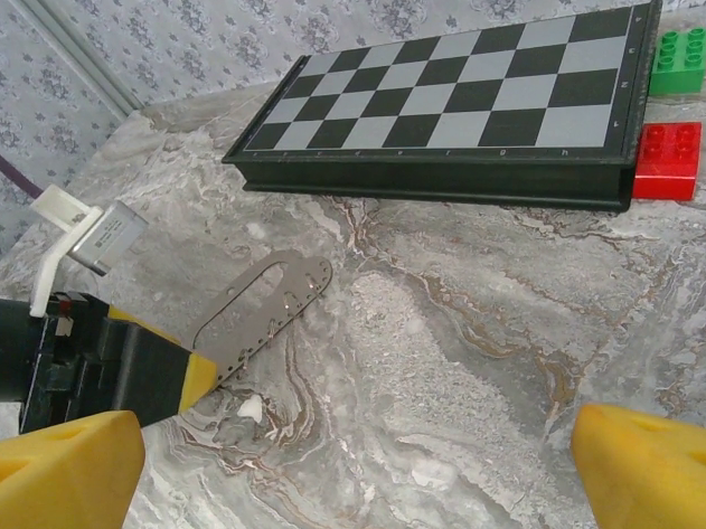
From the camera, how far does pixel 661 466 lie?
0.226ft

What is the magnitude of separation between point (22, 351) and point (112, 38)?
0.65 m

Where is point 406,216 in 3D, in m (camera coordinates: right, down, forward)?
(0.044, -0.039, 0.357)

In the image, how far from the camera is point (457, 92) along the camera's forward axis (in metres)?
0.36

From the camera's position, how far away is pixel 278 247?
1.293ft

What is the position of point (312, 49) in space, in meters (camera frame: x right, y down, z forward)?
(-0.053, -0.285, 0.578)

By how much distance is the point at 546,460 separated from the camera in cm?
21.9

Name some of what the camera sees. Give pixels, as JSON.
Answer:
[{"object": "keyring", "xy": [267, 309]}]

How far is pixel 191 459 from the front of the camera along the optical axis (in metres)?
0.30

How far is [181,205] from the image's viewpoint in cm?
50.3

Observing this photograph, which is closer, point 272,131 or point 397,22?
point 272,131

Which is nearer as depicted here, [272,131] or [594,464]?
[594,464]

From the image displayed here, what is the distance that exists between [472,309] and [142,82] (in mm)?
726

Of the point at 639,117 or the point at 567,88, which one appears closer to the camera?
the point at 639,117

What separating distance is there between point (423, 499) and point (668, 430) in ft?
0.59

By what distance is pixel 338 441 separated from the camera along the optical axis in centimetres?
26.7

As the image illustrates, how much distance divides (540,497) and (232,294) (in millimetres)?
275

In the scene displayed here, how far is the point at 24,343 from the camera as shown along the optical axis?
0.23 m
